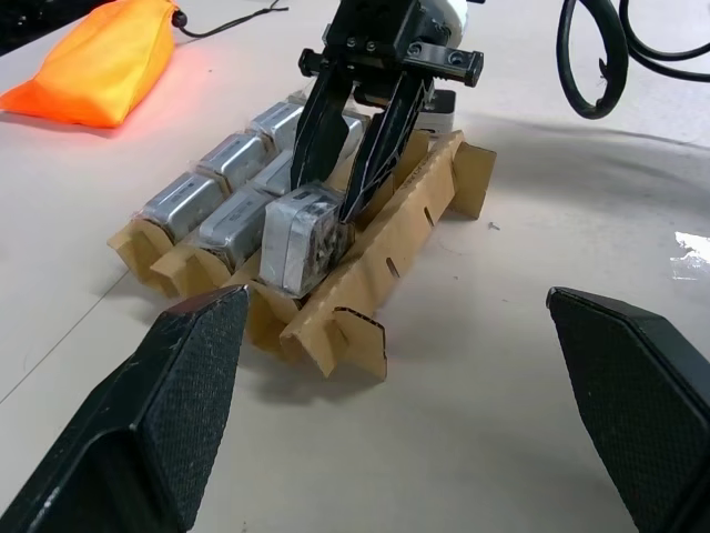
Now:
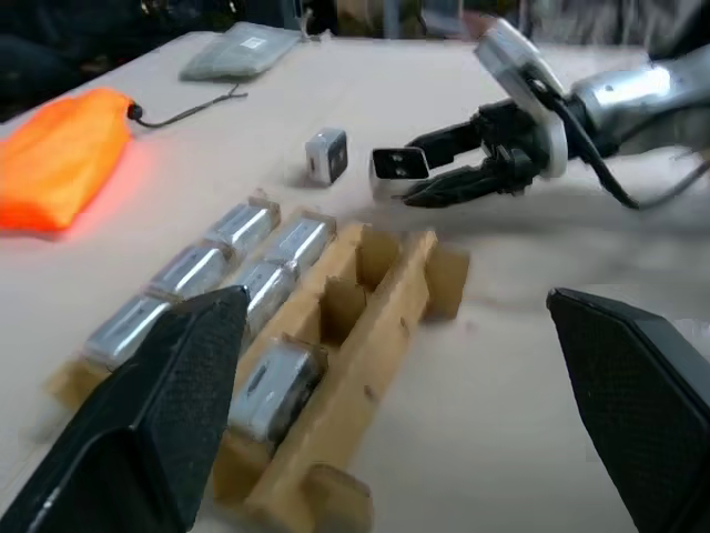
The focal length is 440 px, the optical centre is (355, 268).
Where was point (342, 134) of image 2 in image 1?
hidden
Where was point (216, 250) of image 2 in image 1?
[257, 139]
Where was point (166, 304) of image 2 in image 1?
[212, 180]
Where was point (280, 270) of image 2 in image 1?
hidden
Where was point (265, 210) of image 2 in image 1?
[303, 107]
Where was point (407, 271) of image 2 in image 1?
[434, 166]
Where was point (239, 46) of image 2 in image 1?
out of view
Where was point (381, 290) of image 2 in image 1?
[408, 181]
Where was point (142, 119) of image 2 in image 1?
[186, 28]
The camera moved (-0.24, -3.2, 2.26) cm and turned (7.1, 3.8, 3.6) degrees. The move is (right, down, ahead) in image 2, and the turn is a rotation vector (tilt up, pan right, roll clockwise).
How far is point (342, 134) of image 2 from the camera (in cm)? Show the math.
Same point in image 1: hidden, so can't triangulate
Depth by eye: about 38.6 cm
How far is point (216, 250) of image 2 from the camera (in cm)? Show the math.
Same point in image 1: (257, 139)
Lens distortion: small
With the camera's turn undone = (257, 139) rotated by (-7.1, -3.8, -3.6) degrees = (223, 202)
Disparity in y = 202 - 250 = -48 px
Pixels from centre = 202 - 268 = -66 px
Depth = (focal length * move down - pixels from centre * move ahead) / disparity = (440 * (-3.2) - (-66) * 2.26) / (-48) = (-1408 - (-149.16)) / (-48) = -1258.84 / (-48) = 26.2 cm
